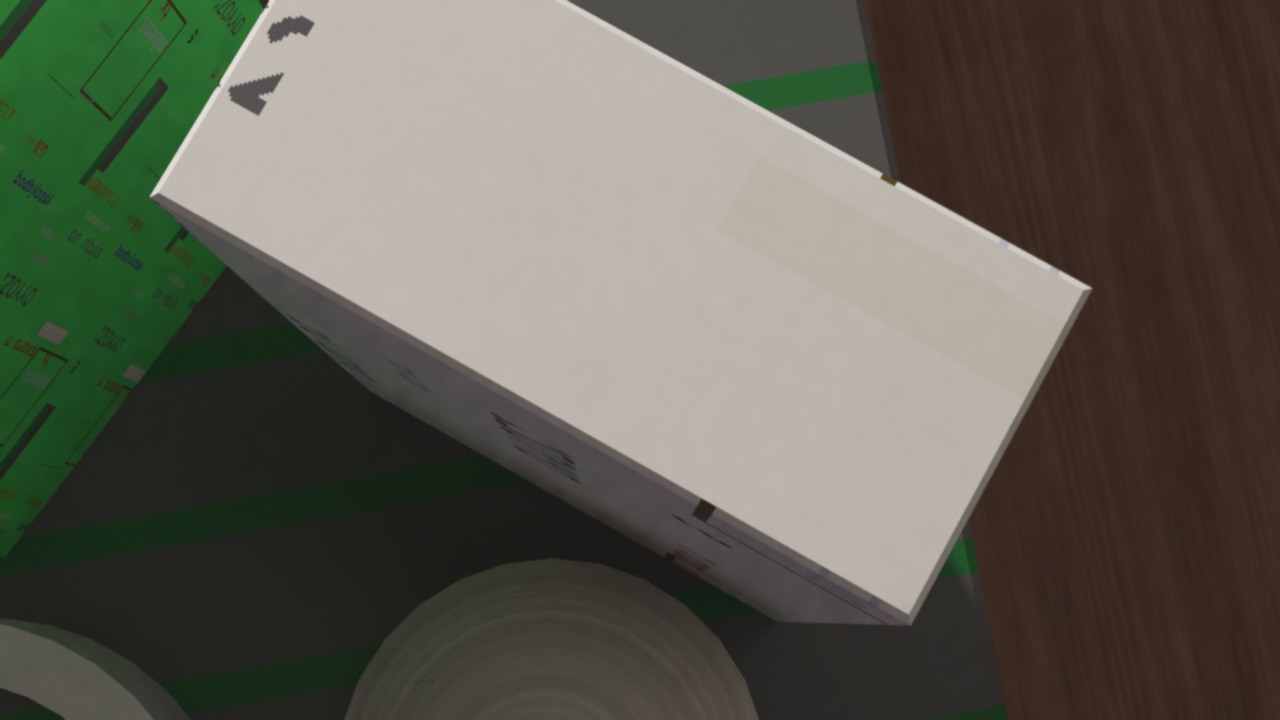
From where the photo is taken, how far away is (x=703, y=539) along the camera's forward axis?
24.0 centimetres

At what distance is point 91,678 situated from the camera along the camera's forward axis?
333 mm

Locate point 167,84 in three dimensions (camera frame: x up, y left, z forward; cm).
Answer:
(4.1, 7.0, 28.4)

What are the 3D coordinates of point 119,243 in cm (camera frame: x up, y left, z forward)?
(1.9, 8.3, 30.8)

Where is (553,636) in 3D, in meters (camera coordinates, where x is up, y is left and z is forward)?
(-0.043, 0.013, 0.296)

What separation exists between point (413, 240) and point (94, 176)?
10.5 cm

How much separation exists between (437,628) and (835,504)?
0.416 ft

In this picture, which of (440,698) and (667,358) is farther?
(440,698)

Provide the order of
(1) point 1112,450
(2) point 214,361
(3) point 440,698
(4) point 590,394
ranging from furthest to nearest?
(1) point 1112,450 > (2) point 214,361 > (3) point 440,698 > (4) point 590,394

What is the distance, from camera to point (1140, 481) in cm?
116.5

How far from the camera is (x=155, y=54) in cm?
27.3

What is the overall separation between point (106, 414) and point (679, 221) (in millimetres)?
195

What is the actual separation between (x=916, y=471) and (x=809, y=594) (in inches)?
1.68

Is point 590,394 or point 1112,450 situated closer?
point 590,394

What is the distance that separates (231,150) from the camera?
19.6 cm

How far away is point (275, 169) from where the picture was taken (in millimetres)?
195

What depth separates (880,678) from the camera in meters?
0.36

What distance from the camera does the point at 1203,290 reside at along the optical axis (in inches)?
46.49

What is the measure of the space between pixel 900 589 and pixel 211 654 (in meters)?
0.20

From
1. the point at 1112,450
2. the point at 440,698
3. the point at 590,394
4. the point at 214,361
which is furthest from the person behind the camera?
the point at 1112,450

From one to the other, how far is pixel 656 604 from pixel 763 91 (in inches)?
4.43

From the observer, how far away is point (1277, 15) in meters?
1.20

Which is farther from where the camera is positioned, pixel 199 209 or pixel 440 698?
pixel 440 698
